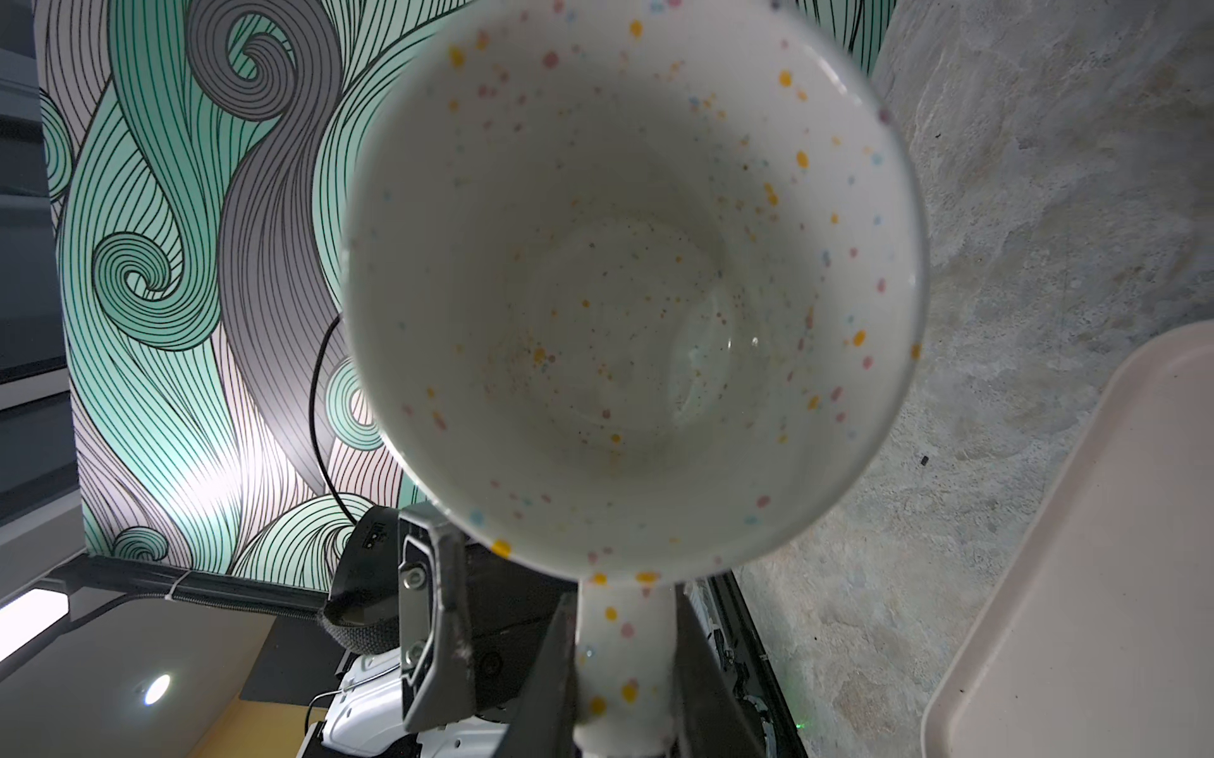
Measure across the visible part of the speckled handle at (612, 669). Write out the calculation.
Real size ≈ 1.7 cm
Endpoints: (576, 669), (672, 671)
Apparent size = sqrt((672 - 576)^2 + (671 - 669)^2) = 96 px
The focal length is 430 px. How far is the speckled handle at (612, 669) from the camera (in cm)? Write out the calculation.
Distance = focal length * real size / apparent size = 430 * 1.7 / 96 = 7.6 cm
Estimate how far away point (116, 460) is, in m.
0.621
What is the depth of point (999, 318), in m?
0.285
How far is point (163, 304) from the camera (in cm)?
56.8
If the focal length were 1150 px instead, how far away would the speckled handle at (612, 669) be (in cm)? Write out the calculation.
Distance = focal length * real size / apparent size = 1150 * 1.7 / 96 = 20.4 cm
